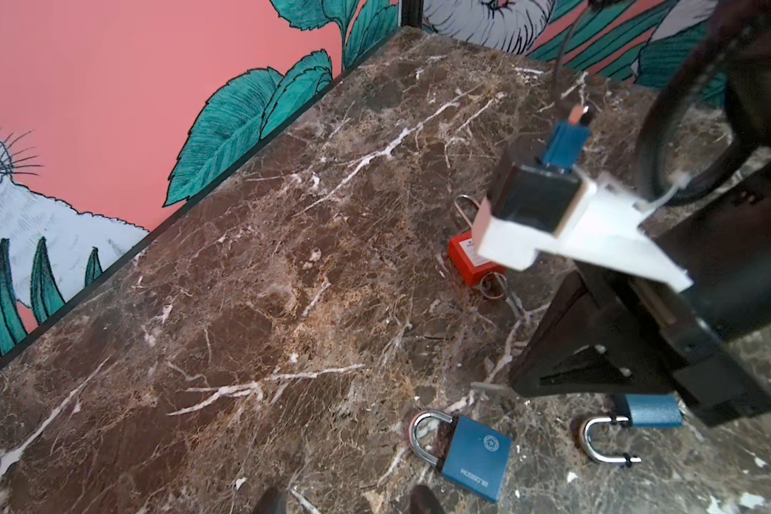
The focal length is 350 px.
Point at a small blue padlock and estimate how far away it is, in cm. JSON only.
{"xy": [475, 465], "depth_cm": 24.7}
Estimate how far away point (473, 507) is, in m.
0.25
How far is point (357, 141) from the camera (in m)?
0.46
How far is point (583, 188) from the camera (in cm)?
14.5
